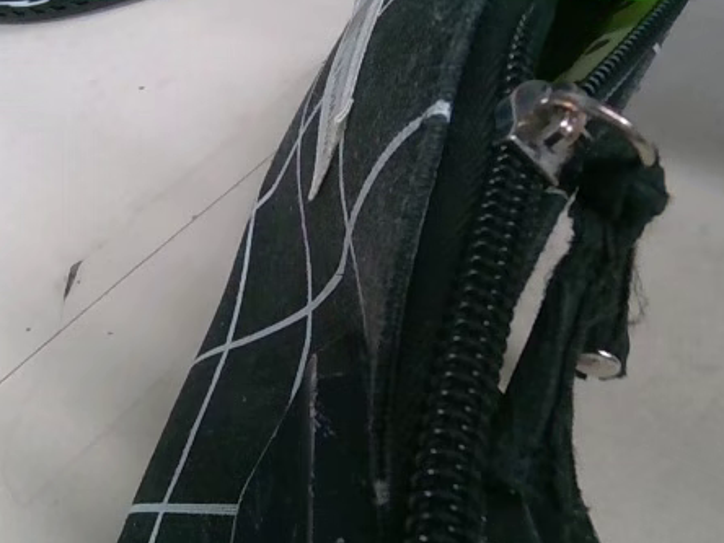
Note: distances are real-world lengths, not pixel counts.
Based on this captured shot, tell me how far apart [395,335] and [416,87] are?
36mm

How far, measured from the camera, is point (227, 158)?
20.6cm

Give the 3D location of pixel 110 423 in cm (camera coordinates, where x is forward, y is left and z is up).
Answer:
(15.5, 6.3, -3.8)

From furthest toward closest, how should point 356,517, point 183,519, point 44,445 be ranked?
point 44,445 → point 183,519 → point 356,517

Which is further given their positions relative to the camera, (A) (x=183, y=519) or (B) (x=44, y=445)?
(B) (x=44, y=445)

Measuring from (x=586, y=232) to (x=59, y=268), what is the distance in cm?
16.8

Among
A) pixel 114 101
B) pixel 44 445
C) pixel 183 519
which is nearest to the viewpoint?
pixel 183 519

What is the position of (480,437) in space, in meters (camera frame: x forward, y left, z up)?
(0.060, -0.011, -0.016)

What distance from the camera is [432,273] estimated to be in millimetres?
68

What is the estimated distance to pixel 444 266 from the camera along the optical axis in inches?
2.66

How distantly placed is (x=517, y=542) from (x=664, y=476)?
75 millimetres

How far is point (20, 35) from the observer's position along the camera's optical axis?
286 mm

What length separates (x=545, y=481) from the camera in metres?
0.066

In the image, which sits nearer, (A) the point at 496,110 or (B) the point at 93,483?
(A) the point at 496,110

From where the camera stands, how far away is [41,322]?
0.595 feet

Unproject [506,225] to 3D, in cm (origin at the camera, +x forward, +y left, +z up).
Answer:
(6.7, -1.5, 0.5)

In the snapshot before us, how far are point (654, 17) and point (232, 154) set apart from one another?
0.459 ft

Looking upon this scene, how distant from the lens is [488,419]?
0.202 feet

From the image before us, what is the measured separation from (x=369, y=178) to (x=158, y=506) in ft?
0.285

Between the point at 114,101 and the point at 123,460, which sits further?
the point at 114,101

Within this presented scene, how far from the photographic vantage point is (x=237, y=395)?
0.448ft

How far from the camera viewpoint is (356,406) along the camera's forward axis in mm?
69

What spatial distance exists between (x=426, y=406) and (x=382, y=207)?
31mm
